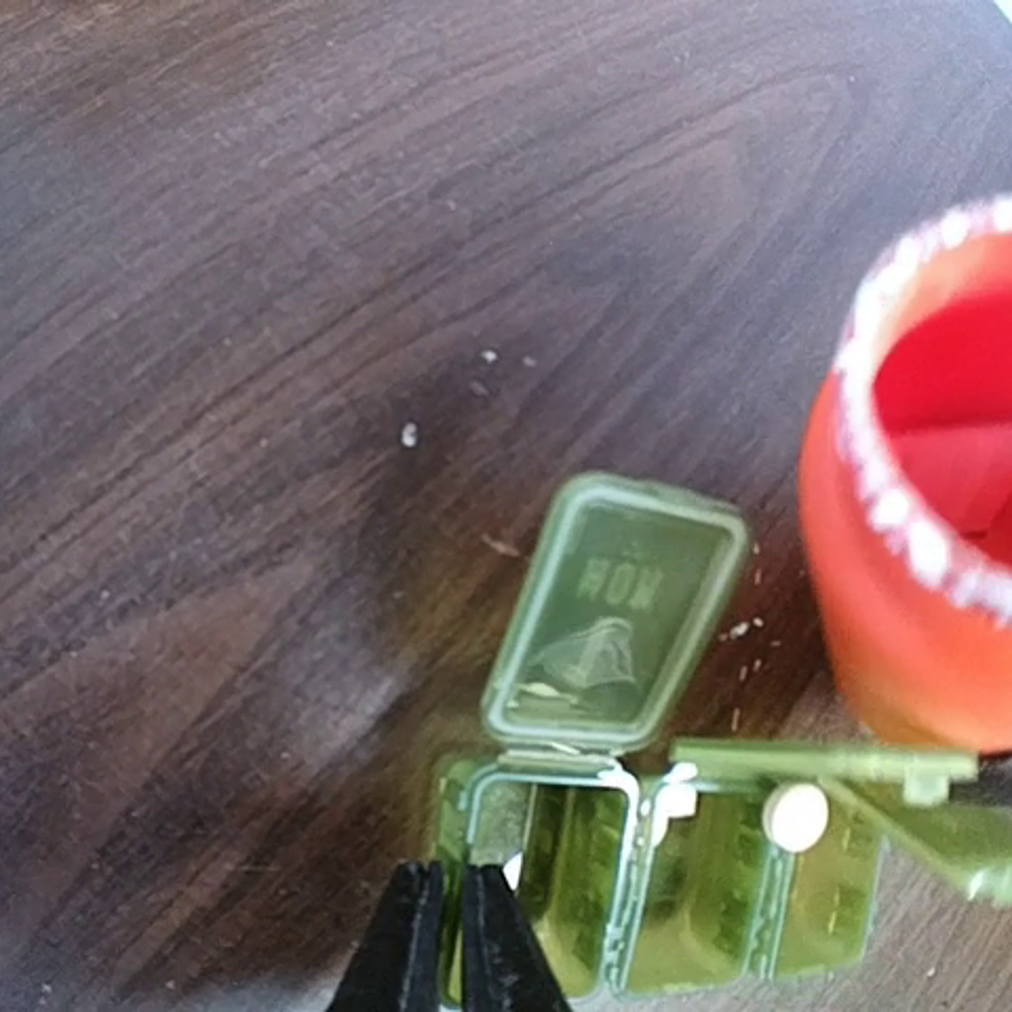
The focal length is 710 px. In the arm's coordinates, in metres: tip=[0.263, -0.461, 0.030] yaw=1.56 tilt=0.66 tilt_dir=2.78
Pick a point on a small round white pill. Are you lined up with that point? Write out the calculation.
Small round white pill: at (798, 806)
Going straight down, the gripper lands at: (451, 894)
Gap right in the picture ≈ 0.048 m
Gap up in the picture ≈ 0.012 m
Picture right, in the arm's axes = (cos(yaw), sin(yaw)) = (cos(1.56), sin(1.56)) = (0.011, 1.000)
Picture up, in the arm's axes = (-sin(yaw), cos(yaw)) = (-1.000, 0.011)
Move = gap right · picture right + gap up · picture up = 0.048 · (0.011, 1.000) + 0.012 · (-1.000, 0.011) = (-0.011, 0.048) m
Goal = tip + move = (0.263, -0.461) + (-0.011, 0.048) = (0.252, -0.413) m
Length of the move = √((-0.011)² + 0.048²) = 0.049 m
Lined up (within 0.02 m)? 0.049 ≥ 0.02, so no
